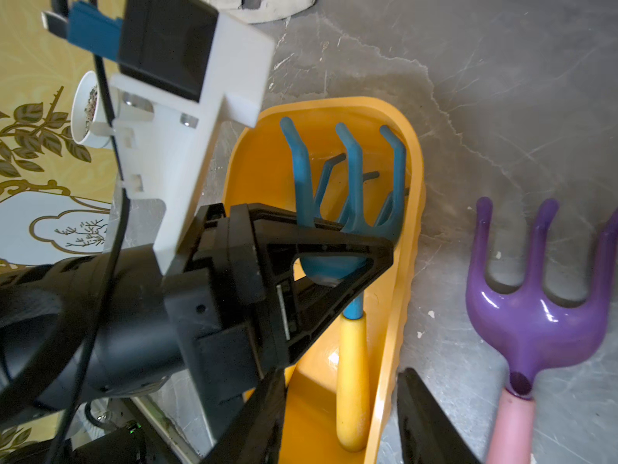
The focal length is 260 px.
For alignment with the handle located at <353, 376>, is a left correction of the hand required?
Options: Yes | No
No

Advance the TCP 3 cm along its approach direction: would it remain short of the handle located at <353, 376>?
Options: No | Yes
Yes

